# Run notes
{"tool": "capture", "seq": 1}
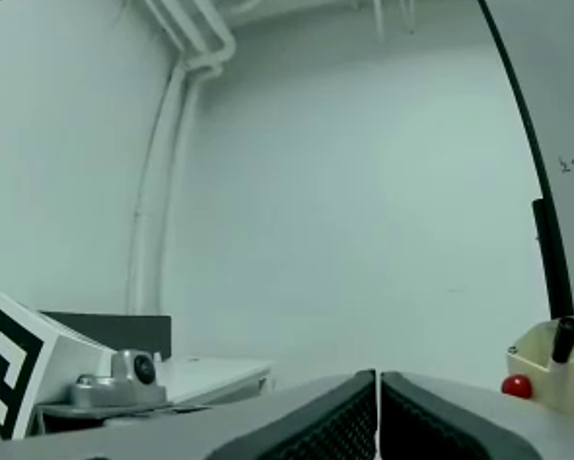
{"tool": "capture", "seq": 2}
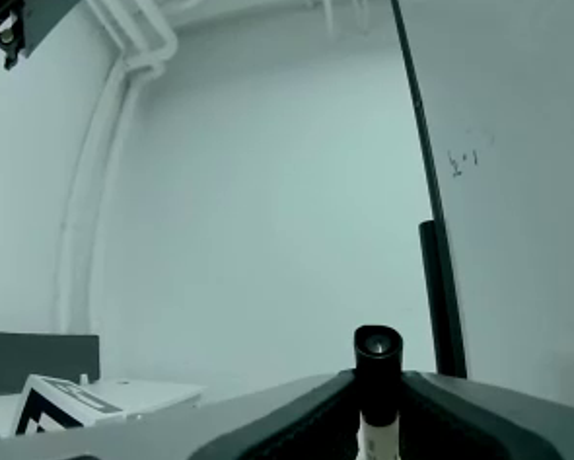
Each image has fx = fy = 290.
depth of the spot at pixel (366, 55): 1.85 meters.
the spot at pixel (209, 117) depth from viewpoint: 2.04 meters.
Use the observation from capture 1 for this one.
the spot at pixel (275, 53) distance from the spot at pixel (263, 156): 0.99 meters.
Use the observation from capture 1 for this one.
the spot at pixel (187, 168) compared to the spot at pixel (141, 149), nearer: The spot at pixel (141, 149).
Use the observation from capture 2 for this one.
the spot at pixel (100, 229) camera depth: 1.86 meters.
